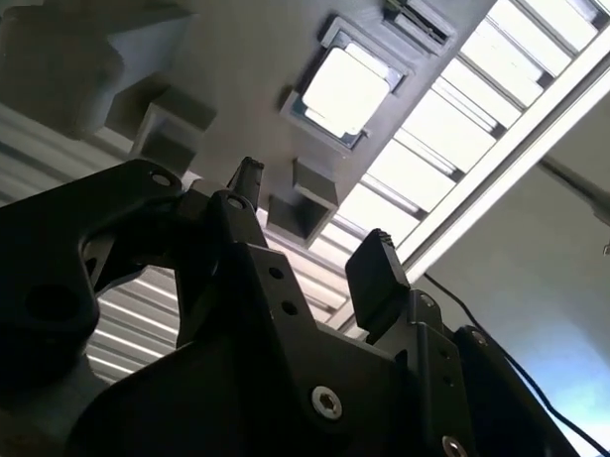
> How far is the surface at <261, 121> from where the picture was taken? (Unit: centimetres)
It's 25.6 centimetres away.
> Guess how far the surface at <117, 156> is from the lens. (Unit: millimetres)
I'd estimate 274 millimetres.
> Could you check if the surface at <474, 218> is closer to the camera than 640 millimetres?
Yes
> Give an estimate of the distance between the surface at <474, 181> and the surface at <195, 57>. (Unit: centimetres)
roughly 21.2 centimetres
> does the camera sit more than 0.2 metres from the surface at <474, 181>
Yes
